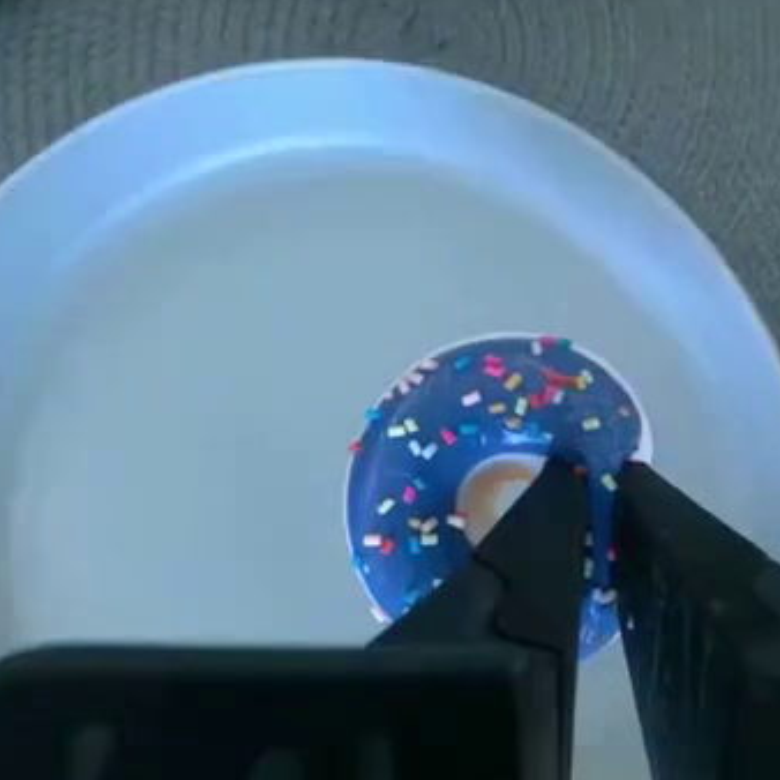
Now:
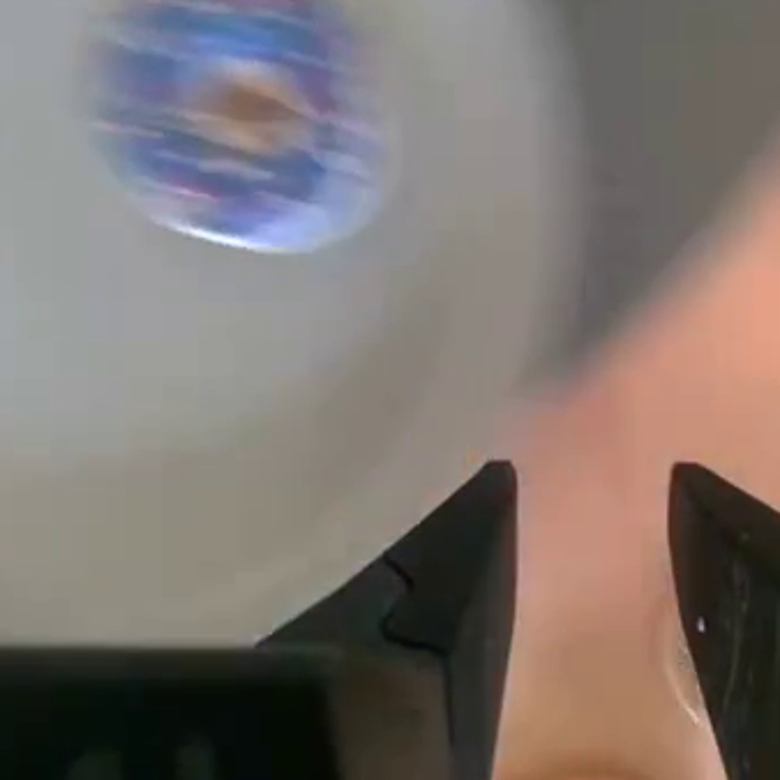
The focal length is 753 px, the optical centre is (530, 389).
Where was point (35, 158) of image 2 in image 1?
[313, 514]
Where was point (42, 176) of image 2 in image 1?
[314, 531]
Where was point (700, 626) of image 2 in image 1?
on the gripper
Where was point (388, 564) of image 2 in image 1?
on the gripper
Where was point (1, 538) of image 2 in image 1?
out of view
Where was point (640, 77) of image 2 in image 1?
out of view
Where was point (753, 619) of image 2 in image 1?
on the gripper
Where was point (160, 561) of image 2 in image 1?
out of view
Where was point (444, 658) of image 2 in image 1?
on the gripper
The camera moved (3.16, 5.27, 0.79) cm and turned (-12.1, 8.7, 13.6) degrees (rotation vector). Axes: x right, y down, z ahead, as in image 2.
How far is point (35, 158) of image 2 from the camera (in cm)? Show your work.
Match in image 1: (313, 514)
Lens distortion: small
With the camera's turn undone = (313, 514) rotated by (12.1, -8.7, -13.6) degrees = (208, 420)
Parallax in y = 420 - 158 = 262 px
Pixels from centre = 420 - 389 = 31 px
Depth = (focal length · move down - pixels from centre · move ahead) / parallax = (753 · 5.27 - 31 · 0.79) / 262 = (3968.31 - 24.49) / 262 = 3943.82 / 262 = 15.1 cm
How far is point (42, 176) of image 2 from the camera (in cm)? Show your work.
Match in image 1: (314, 531)
Lens distortion: small
With the camera's turn undone = (314, 531) rotated by (12.1, -8.7, -13.6) degrees = (214, 436)
Parallax in y = 436 - 176 = 260 px
Pixels from centre = 436 - 389 = 47 px
Depth = (focal length · move down - pixels from centre · move ahead) / parallax = (753 · 5.27 - 47 · 0.79) / 260 = (3968.31 - 37.13) / 260 = 3931.18 / 260 = 15.1 cm
